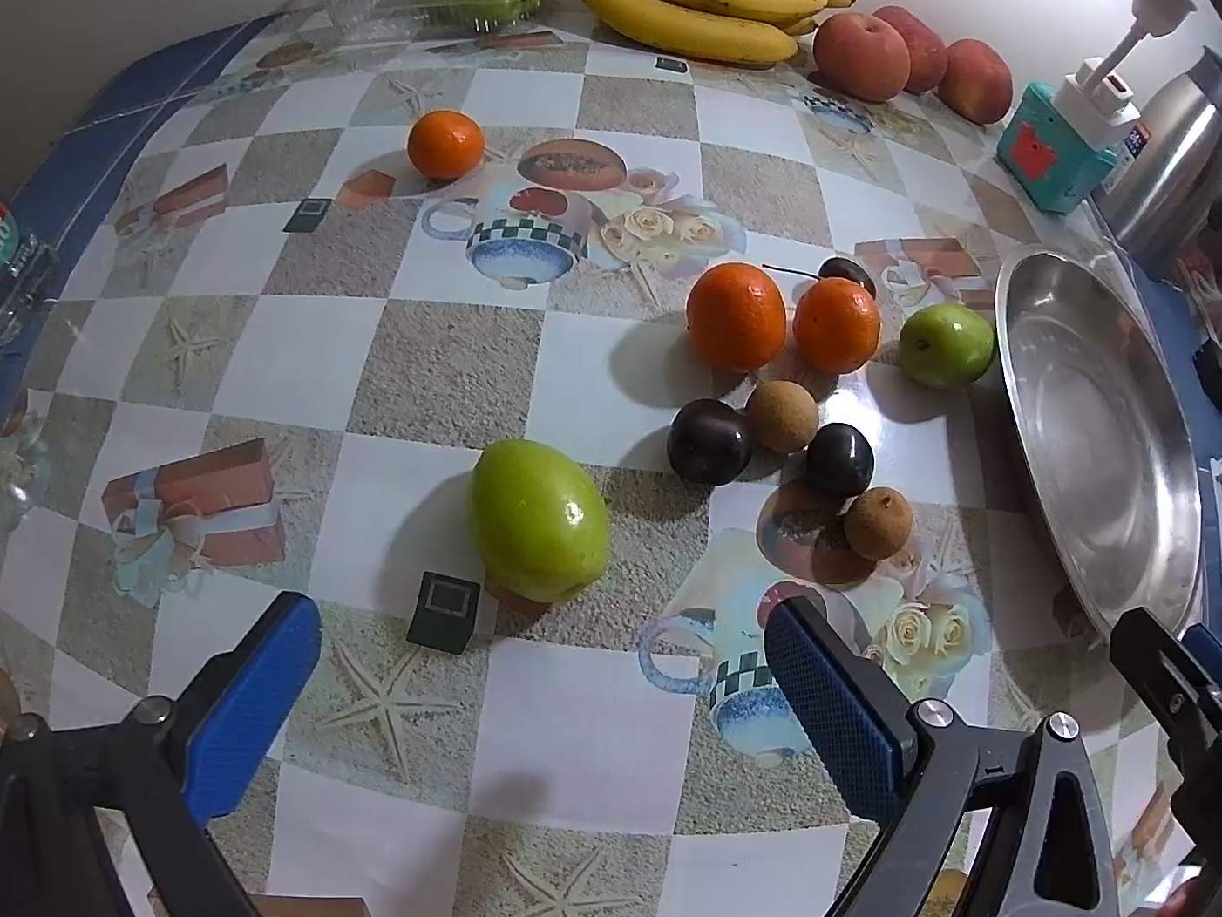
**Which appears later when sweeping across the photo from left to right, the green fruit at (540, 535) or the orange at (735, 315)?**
the orange

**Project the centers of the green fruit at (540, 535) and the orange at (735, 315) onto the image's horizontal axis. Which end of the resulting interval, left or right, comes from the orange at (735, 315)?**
right

